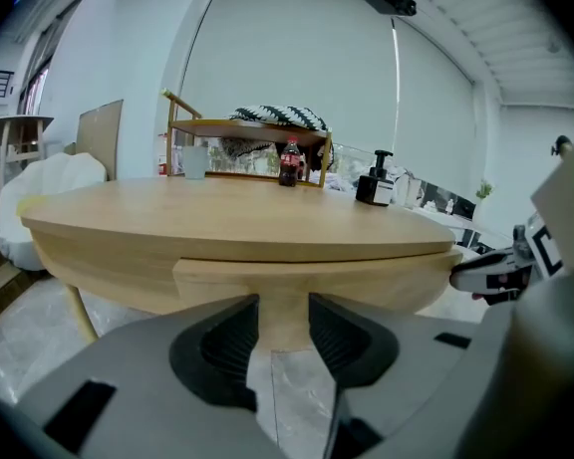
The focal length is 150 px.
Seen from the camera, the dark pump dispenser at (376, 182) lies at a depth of 12 inches.
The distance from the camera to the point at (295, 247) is 4 inches.
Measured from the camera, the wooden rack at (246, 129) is 21 inches away.
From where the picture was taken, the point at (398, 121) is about 38 inches away.
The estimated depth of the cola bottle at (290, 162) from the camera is 17 inches.
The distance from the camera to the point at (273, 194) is 11 inches.
